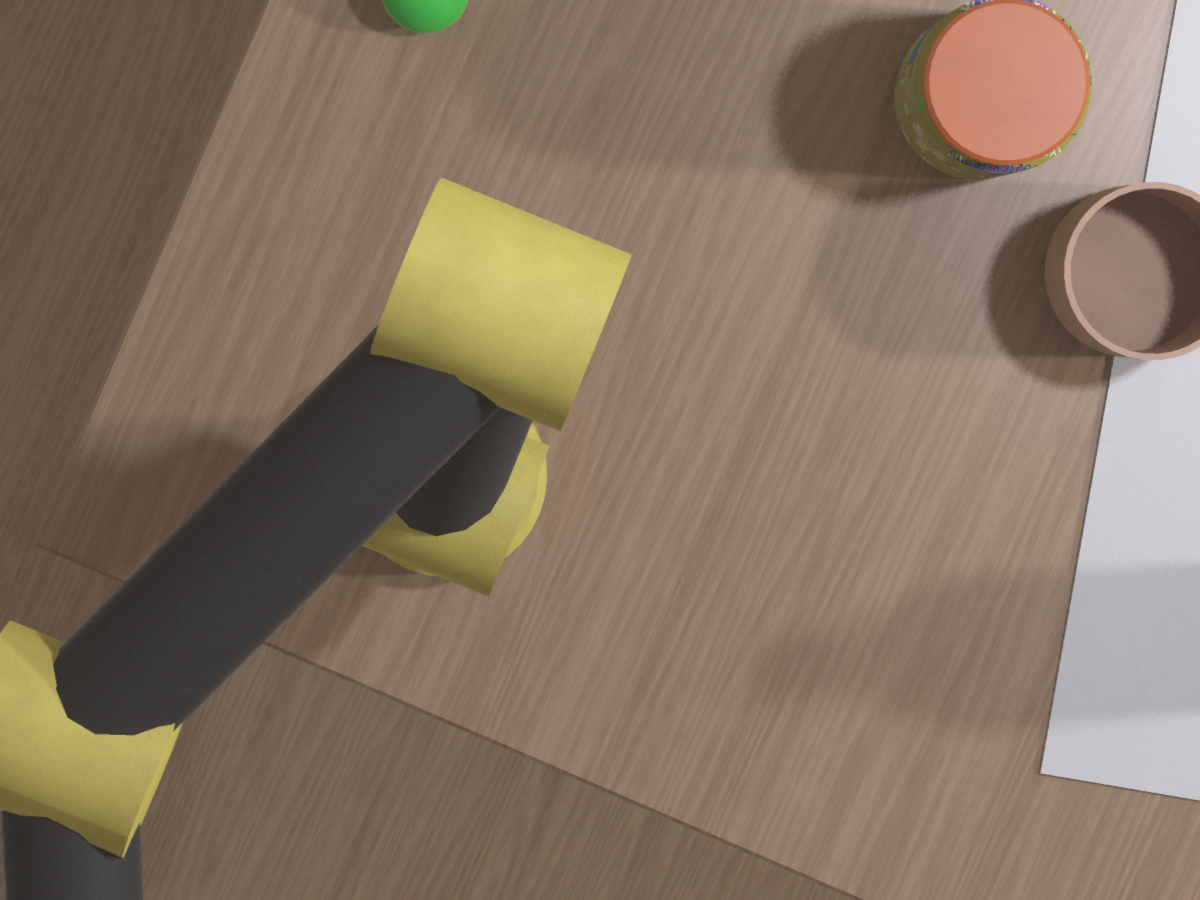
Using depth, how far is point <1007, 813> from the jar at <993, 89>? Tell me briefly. approx 0.37 m
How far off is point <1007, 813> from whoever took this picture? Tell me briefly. That's 2.01 m.
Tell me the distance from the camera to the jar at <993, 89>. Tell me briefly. Approximately 1.85 m.
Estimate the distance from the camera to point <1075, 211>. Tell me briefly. It's 1.97 m away.
